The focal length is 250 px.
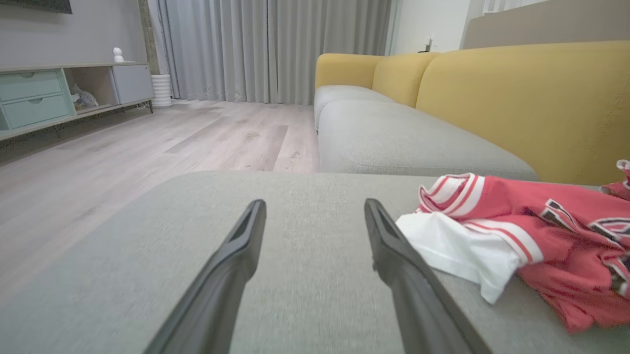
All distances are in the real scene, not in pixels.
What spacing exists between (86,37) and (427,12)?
9.912ft

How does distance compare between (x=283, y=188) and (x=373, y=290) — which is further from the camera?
(x=283, y=188)

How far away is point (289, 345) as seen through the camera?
169mm

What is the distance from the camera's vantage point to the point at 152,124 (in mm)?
2222

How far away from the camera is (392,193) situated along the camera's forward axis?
0.378 m

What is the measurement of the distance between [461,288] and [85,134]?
2.575 metres

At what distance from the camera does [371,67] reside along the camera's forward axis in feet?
8.767

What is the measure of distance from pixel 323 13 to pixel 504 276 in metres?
3.788

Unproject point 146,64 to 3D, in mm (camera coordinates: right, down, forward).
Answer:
(-1675, -1121, 2449)

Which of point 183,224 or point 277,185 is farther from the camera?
point 277,185

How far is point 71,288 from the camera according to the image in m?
0.210

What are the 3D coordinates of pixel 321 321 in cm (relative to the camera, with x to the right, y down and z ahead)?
(0.5, 11.2, 18.5)

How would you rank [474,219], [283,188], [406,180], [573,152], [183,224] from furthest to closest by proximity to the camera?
[573,152] → [406,180] → [283,188] → [183,224] → [474,219]

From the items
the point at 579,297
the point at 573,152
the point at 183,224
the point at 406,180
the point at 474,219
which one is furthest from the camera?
the point at 573,152

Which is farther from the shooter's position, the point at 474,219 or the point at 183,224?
the point at 183,224

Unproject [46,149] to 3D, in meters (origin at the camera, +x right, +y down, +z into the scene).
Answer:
(-1.748, -0.180, 1.536)

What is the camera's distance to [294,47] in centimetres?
341.4

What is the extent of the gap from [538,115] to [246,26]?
11.492ft

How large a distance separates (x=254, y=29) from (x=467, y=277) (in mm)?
3818

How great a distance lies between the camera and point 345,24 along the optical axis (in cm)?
332.5

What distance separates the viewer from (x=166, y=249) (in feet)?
0.840

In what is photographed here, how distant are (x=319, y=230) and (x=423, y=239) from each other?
11.1 centimetres

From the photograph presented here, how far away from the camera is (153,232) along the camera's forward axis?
0.283 metres
